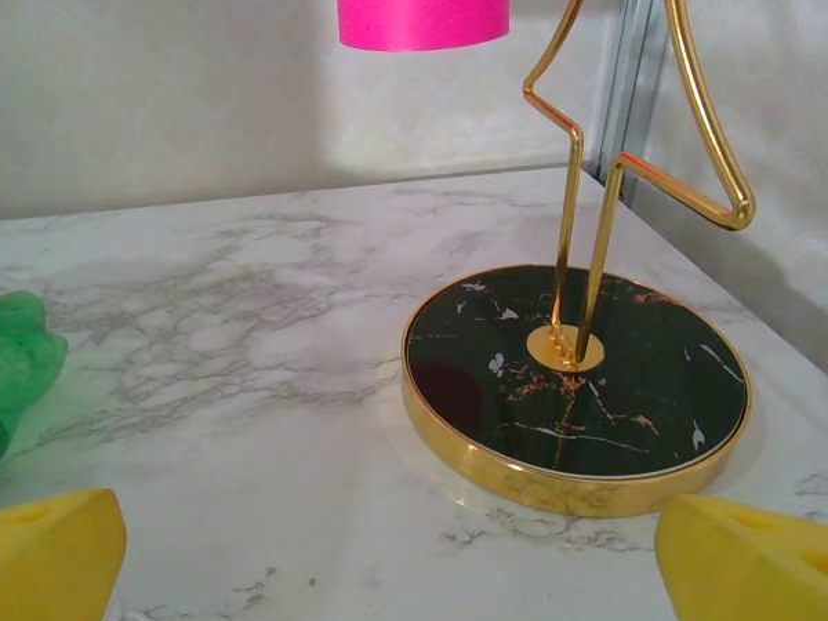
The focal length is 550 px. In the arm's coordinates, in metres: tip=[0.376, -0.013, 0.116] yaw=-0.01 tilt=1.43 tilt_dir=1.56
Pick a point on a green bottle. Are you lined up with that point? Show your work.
Green bottle: at (4, 362)
Spot straight below the gripper: below the image
Offset right in the image ≈ -0.166 m
Offset up in the image ≈ 0.120 m
Image right, in the arm's axes = (cos(yaw), sin(yaw)) = (cos(-0.01), sin(-0.01)) = (1.000, -0.010)
Image up, in the arm's axes = (-sin(yaw), cos(yaw)) = (0.010, 1.000)
Move = offset right * image right + offset up * image up = -0.166 * (1.000, -0.010) + 0.120 * (0.010, 1.000) = (-0.165, 0.122) m
Goal = tip + move = (0.376, -0.013) + (-0.165, 0.122) = (0.211, 0.109) m
Distance to move = sqrt((-0.165)^2 + 0.122^2) = 0.205 m
Lined up (within 0.02 m)? 0.205 >= 0.02, so no
